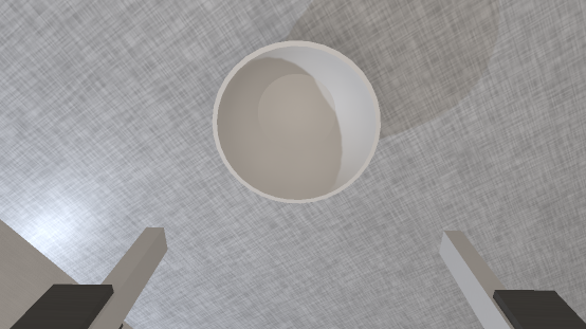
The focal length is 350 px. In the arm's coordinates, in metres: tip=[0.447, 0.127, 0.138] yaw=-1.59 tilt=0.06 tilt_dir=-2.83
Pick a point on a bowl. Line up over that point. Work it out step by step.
Bowl: at (296, 122)
Where the gripper would land: (300, 121)
Error right in the image ≈ -0.003 m
Error up in the image ≈ 0.000 m
Image right, in the arm's axes = (cos(yaw), sin(yaw)) = (cos(-1.59), sin(-1.59)) = (-0.019, -1.000)
Image up, in the arm's axes = (-sin(yaw), cos(yaw)) = (1.000, -0.019)
Move = error right * image right + error up * image up = -0.003 * (-0.019, -1.000) + 0.000 * (1.000, -0.019) = (0.000, 0.003) m
New position = tip + move = (0.447, 0.127) + (0.000, 0.003) = (0.447, 0.130) m
Distance to move = sqrt(0.000^2 + 0.003^2) = 0.003 m
Lined up before the move (within 0.02 m)? 0.003 < 0.02, so yes
